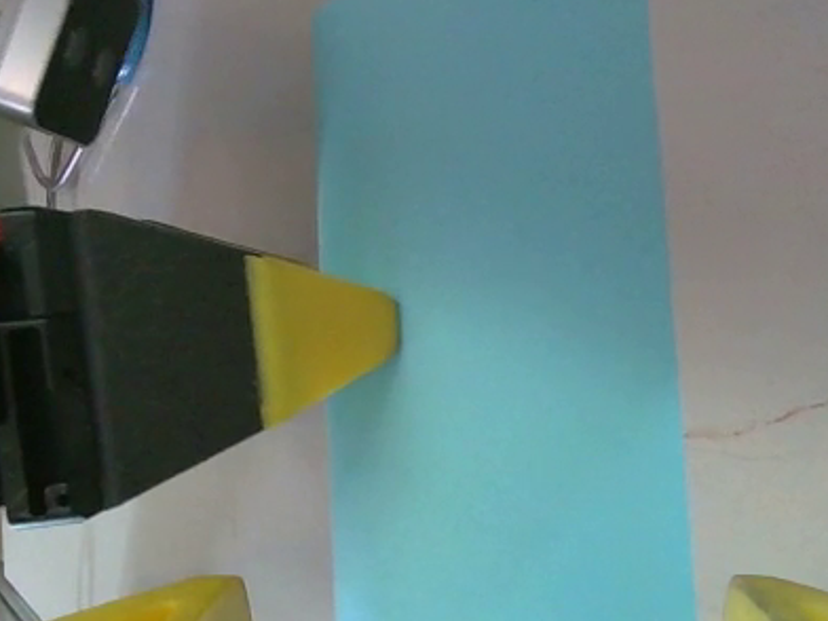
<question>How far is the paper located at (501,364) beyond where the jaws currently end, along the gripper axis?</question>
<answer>To be level with the paper located at (501,364), the gripper must still advance 9.7 cm.</answer>
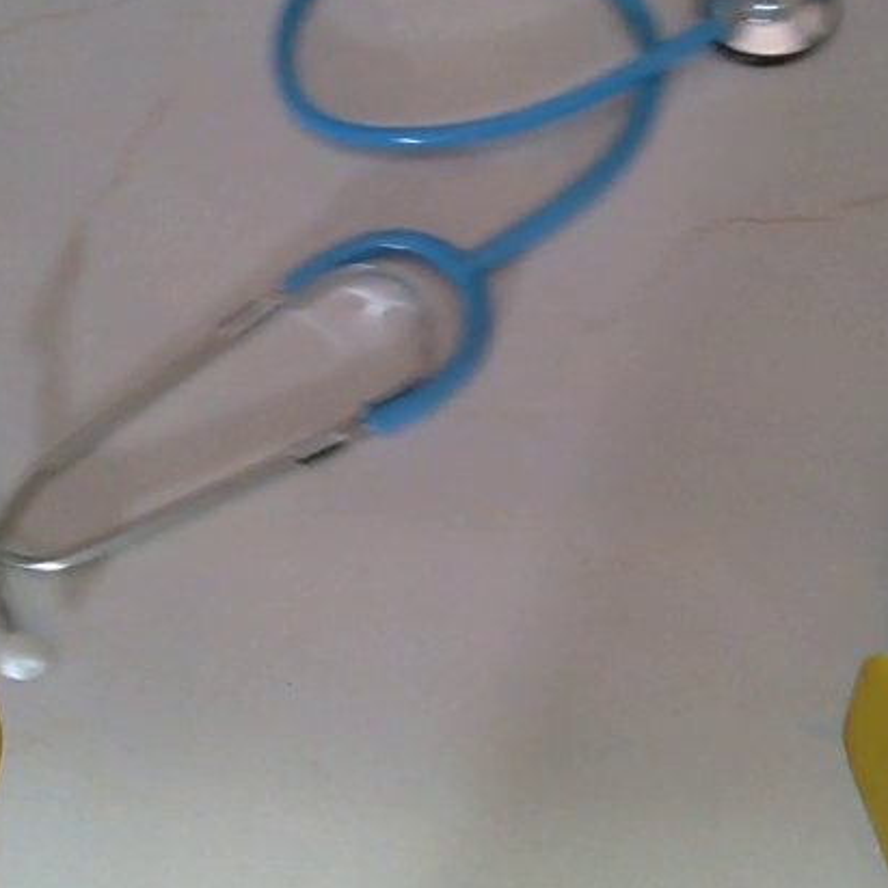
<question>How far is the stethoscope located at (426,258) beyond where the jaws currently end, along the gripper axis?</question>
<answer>To be level with the stethoscope located at (426,258), the gripper must still advance 20.1 cm.</answer>
